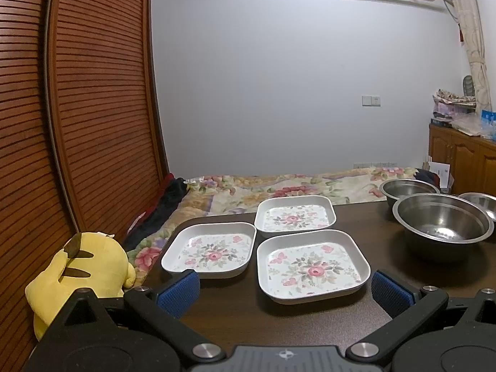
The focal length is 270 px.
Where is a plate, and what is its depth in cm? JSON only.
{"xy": [312, 266], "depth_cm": 39.4}
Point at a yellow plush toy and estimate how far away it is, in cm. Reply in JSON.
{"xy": [94, 261], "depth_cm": 58.7}
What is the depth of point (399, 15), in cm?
173.2
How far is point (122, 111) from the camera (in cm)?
95.1
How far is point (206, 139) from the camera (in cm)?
216.5
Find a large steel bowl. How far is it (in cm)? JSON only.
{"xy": [443, 226], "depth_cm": 44.3}
